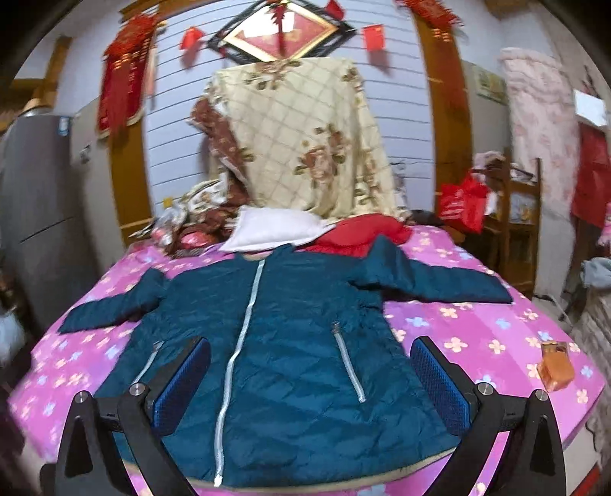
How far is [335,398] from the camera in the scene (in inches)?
11.40

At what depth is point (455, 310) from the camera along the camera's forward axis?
46.9 cm

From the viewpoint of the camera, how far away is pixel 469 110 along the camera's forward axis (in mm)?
947

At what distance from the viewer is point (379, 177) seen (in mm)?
1027

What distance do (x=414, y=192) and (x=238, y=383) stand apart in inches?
55.53

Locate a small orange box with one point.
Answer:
[556, 366]

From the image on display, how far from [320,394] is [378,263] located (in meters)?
0.332

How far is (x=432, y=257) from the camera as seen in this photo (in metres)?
0.726

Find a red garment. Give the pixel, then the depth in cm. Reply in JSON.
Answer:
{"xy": [363, 229], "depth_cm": 84.0}

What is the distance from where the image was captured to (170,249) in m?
1.012

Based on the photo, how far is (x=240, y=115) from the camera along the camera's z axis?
946 millimetres

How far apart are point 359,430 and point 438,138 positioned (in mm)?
1527

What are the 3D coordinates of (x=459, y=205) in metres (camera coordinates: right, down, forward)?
(0.850, -0.366, 1.084)

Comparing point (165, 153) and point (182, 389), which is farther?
point (165, 153)

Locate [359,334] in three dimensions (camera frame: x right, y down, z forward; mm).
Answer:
(93, 112, 400)

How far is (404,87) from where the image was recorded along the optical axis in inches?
39.74

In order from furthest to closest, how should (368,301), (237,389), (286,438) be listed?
(368,301) → (237,389) → (286,438)

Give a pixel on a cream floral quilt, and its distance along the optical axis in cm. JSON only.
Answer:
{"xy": [302, 140], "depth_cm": 104.3}

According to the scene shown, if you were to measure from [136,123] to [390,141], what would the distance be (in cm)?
161.3

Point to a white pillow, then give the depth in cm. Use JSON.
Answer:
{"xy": [270, 230], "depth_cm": 90.4}

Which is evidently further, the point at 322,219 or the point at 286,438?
the point at 322,219
